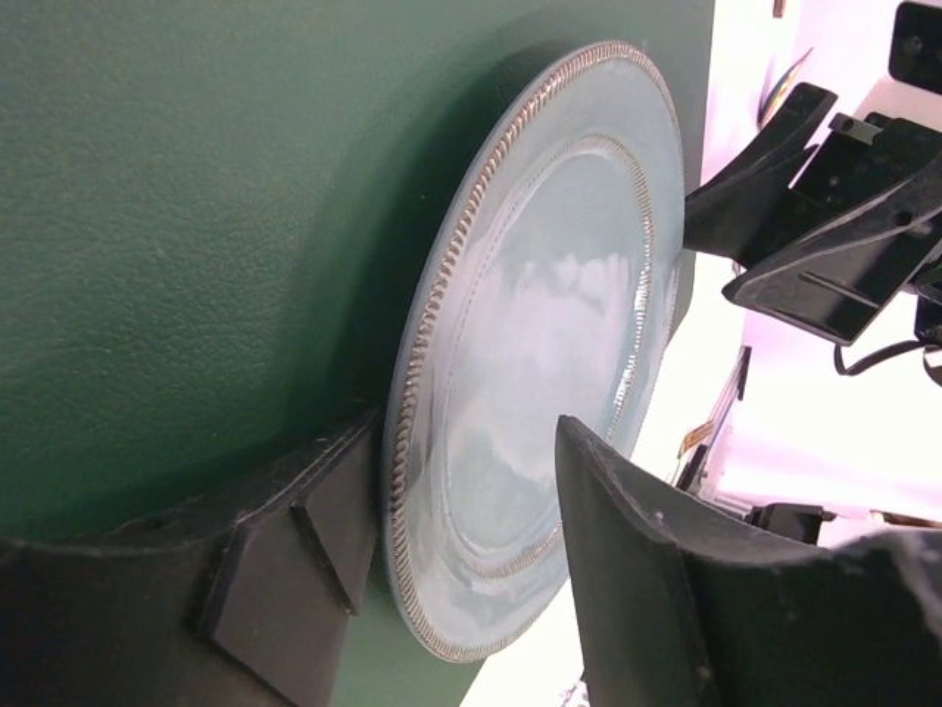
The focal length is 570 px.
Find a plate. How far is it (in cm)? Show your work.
Position in the image: (540, 315)
Opposite edges: (436, 653), (627, 45)
Size in pixels = √((627 − 436)² + (653 − 45)²) = 637 px
Real size ≈ 20.7 cm
Depth = focal length × real size / size in pixels = 570 × 20.7 / 637 = 18.5 cm
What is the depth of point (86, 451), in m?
0.09
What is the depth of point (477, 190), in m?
0.13
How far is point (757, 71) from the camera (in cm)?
42.8
